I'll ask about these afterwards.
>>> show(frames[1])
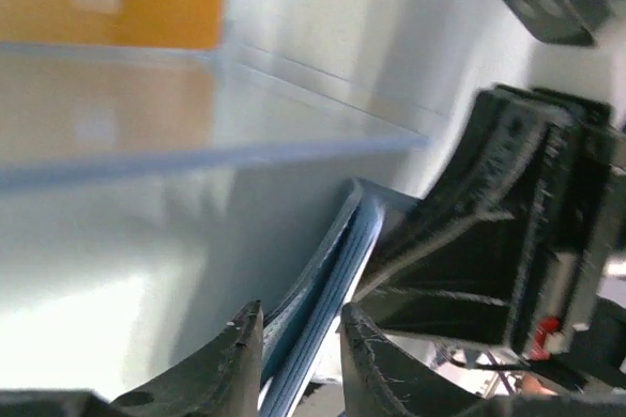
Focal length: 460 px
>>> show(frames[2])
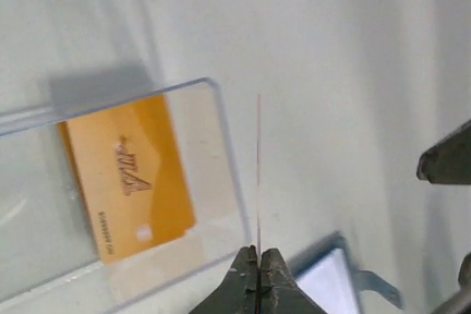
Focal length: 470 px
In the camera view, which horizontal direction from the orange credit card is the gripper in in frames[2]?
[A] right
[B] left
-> [A]
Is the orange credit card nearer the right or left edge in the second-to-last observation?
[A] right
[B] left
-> [B]
